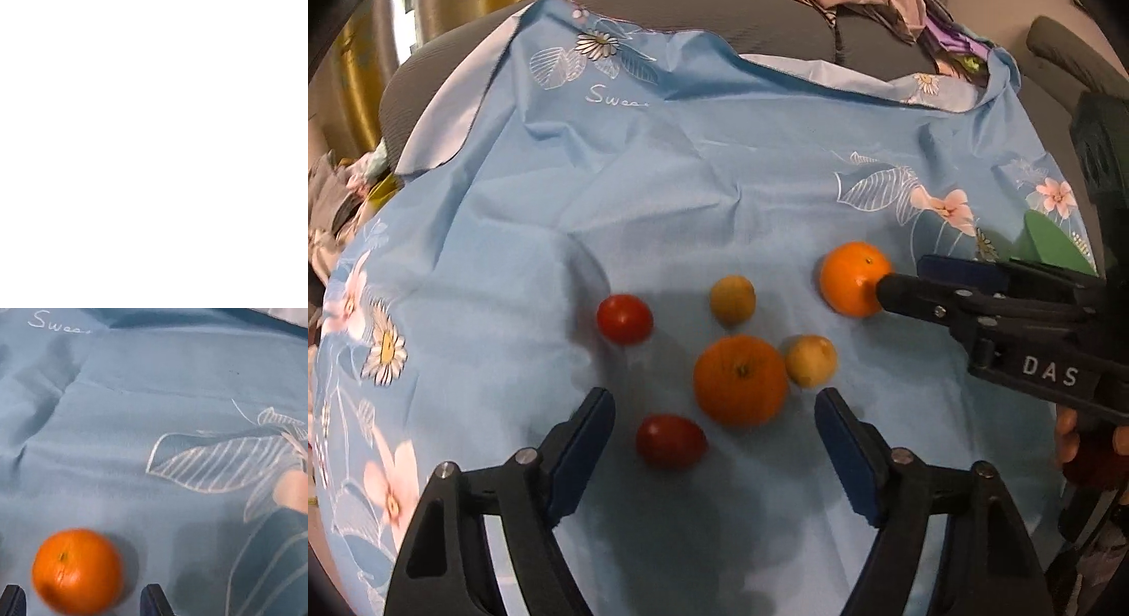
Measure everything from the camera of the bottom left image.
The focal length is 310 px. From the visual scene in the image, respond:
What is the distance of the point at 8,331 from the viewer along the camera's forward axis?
12.67 inches

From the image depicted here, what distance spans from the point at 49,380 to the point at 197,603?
20.0cm

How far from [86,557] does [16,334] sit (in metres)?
0.311

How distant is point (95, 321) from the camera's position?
1.123 ft

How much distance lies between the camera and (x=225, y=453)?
16.6 cm

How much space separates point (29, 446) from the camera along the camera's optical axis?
6.60 inches

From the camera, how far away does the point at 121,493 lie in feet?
0.513

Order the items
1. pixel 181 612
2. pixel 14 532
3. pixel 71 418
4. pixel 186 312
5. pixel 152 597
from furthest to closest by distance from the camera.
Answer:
pixel 186 312
pixel 71 418
pixel 14 532
pixel 181 612
pixel 152 597

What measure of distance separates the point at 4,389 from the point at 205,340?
216 millimetres

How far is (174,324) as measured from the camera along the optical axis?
0.344 meters

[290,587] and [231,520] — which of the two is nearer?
[290,587]

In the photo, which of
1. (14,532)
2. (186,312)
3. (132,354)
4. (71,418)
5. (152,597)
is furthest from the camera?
(186,312)

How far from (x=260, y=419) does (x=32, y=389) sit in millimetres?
168

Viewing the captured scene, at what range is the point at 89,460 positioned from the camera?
16.4 cm

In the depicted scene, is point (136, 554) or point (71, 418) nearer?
point (136, 554)

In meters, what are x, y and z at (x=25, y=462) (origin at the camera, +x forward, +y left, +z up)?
(0.164, 0.071, 0.001)

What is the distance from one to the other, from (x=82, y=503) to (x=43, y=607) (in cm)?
5.6

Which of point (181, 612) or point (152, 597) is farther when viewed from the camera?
point (181, 612)

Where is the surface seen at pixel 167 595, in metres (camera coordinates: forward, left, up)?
(0.132, -0.008, -0.059)

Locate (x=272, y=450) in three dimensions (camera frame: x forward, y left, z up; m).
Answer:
(0.164, -0.066, 0.008)

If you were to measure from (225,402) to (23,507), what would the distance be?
164 millimetres

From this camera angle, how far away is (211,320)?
34.3 centimetres

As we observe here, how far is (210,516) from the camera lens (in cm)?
15.5
